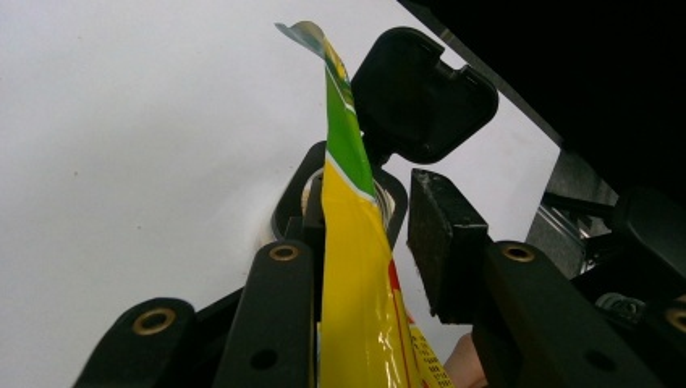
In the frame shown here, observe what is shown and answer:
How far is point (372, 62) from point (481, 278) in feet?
0.453

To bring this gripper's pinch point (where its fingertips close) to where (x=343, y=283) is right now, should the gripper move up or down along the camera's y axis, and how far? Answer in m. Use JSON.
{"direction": "down", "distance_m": 0.018}

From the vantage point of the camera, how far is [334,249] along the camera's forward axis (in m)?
0.083

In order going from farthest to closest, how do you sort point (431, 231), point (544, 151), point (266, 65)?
point (544, 151) > point (266, 65) > point (431, 231)

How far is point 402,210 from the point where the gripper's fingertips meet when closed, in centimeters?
11.7

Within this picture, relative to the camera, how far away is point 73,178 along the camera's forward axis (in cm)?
23.6

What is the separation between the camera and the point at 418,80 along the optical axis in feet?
0.603

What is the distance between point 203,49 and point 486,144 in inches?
11.98

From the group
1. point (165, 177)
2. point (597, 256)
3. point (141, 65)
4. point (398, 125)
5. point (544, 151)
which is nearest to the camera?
point (398, 125)

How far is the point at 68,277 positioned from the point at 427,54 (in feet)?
0.816

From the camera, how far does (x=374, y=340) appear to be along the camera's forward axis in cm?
7.1

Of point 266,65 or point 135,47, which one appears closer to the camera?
point 135,47

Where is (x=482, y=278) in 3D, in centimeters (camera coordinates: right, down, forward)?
(3.2, 1.9, 8.0)

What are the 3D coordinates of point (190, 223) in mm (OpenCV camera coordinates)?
(-111, 21, 254)

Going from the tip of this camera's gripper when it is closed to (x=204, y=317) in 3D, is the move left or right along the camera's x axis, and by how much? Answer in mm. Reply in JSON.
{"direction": "left", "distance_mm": 37}

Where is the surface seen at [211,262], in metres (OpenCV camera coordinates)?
(-0.094, 0.049, 0.250)

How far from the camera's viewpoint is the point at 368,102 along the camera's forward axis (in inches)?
8.14

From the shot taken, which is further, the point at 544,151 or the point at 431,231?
the point at 544,151

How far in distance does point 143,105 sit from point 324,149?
0.512 ft

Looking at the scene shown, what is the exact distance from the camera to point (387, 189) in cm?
22.6

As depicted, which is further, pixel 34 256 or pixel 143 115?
pixel 143 115

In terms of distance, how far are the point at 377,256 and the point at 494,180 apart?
0.335 metres

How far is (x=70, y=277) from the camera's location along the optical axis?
217 mm

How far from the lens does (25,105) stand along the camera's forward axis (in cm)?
24.0

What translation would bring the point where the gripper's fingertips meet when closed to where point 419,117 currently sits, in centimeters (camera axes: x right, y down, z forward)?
(3.4, -4.6, 9.1)

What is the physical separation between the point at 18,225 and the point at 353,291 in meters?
0.247

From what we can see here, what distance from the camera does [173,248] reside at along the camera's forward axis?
24.5 cm
